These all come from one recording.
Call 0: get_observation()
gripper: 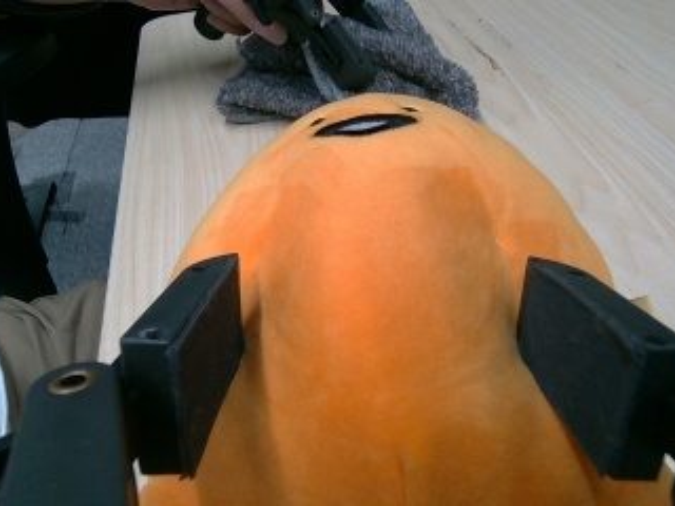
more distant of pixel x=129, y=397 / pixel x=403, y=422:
Pixel x=403, y=422
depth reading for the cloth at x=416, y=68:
278 mm
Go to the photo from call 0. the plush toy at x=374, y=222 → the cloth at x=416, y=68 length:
217 mm
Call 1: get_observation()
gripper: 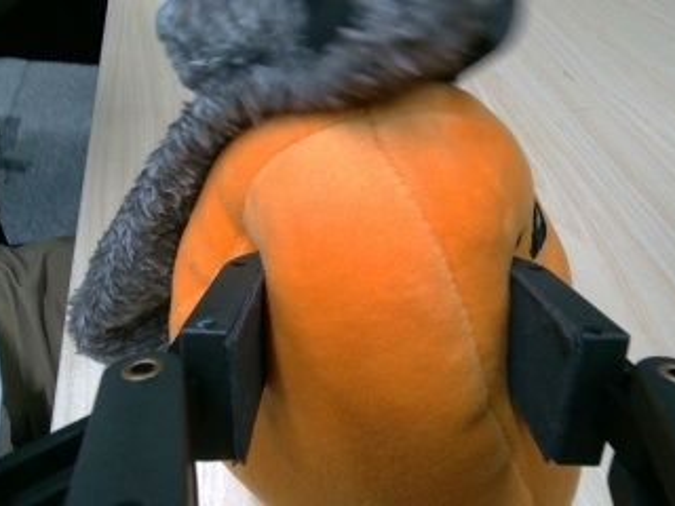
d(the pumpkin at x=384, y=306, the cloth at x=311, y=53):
52 mm
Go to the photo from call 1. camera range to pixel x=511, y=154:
88 mm
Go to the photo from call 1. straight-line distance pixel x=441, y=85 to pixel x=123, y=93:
282 mm
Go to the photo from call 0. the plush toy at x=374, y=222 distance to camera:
93 mm
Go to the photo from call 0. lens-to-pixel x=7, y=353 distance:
273 mm
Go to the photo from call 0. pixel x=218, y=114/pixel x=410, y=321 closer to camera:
Pixel x=410, y=321
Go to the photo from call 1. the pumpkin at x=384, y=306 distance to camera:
73 mm
